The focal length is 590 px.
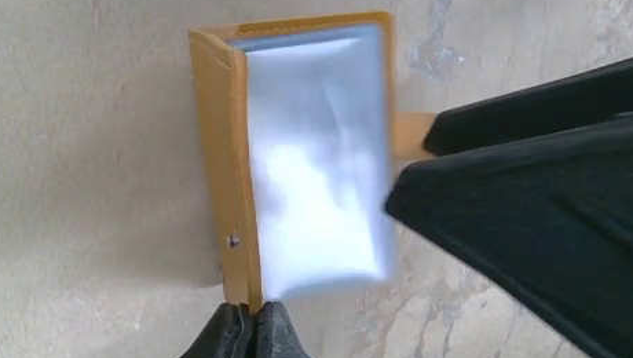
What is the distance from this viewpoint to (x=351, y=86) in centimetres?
17.0

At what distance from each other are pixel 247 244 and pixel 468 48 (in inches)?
7.97

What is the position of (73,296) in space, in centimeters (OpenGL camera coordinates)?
(-8.7, -4.2, -20.5)

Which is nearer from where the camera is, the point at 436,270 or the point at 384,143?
the point at 384,143

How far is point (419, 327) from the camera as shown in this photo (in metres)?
0.302

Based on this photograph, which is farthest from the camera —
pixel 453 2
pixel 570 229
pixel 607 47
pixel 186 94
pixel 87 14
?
pixel 607 47

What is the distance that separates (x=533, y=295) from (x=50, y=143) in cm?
15.8

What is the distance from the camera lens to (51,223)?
199mm

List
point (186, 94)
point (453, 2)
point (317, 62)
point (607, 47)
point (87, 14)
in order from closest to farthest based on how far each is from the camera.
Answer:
point (317, 62), point (87, 14), point (186, 94), point (453, 2), point (607, 47)

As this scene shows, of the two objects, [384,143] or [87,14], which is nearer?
[384,143]

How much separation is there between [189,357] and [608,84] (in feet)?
0.402

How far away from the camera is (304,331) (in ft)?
0.865

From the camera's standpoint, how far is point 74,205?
20.3cm

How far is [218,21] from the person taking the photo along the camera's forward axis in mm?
226

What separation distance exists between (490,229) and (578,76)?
5.9 centimetres

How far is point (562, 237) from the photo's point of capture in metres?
0.120

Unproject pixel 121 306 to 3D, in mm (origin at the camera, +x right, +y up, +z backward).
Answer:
(-73, -48, -216)

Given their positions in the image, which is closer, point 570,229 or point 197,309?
point 570,229

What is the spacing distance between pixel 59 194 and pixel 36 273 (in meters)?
0.028

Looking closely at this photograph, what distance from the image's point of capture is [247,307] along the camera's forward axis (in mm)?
135

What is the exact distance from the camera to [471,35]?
0.986 ft

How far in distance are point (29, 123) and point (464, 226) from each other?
14.5cm

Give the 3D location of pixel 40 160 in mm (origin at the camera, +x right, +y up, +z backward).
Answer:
(-94, 6, -196)
